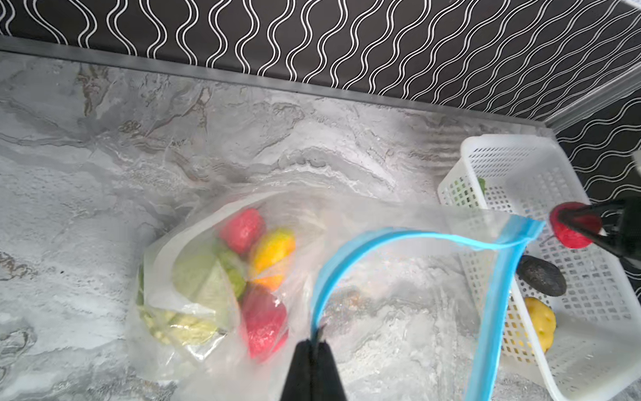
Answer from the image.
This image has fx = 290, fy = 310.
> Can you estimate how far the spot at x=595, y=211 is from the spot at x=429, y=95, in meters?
about 0.353 meters
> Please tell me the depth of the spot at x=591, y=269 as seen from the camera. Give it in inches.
about 19.5 inches
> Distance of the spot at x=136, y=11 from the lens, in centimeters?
about 36.8 centimeters
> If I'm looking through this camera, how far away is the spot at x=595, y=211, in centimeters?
about 38.9 centimeters
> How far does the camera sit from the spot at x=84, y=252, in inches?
about 12.1 inches
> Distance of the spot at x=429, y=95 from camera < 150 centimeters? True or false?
true
